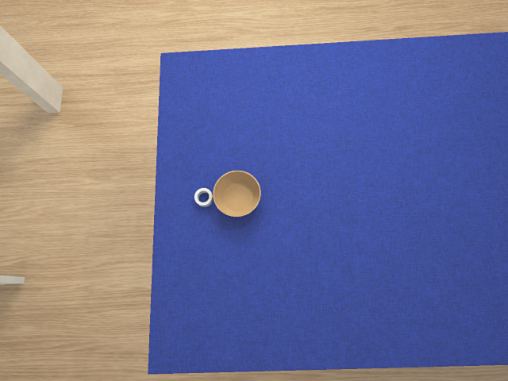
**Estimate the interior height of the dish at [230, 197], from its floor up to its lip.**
4 cm

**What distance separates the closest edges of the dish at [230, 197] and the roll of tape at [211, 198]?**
1 cm

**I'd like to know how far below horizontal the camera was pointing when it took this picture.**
74°

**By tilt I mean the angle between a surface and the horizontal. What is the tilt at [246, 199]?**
0°

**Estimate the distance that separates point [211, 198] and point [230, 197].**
5 cm

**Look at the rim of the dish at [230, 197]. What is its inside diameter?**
12 cm

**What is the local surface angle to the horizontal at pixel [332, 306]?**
0°

